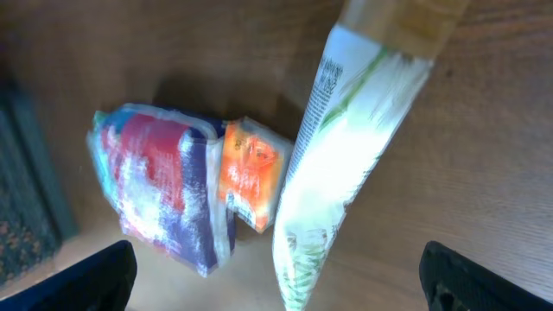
Question: For alignment with the snack bag @ 256,150, what lateral step should the arm take?
Answer: Left 1.3 cm.

Question: fingertips to the snack bag @ 256,150, forward component along the tool axis only?
Answer: 10.6 cm.

